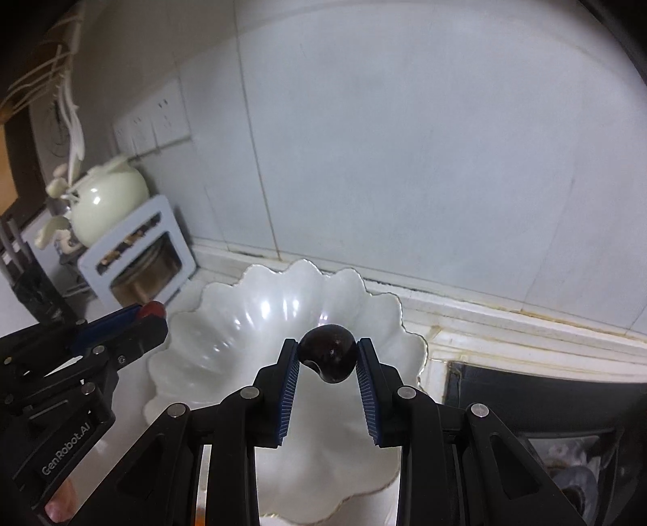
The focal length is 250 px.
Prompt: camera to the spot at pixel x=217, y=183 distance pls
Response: approximately 30.8 centimeters

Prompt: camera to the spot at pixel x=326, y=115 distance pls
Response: approximately 19.8 centimeters

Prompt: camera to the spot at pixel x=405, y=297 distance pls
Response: approximately 29.6 centimeters

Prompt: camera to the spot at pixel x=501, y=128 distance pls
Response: approximately 14.1 centimeters

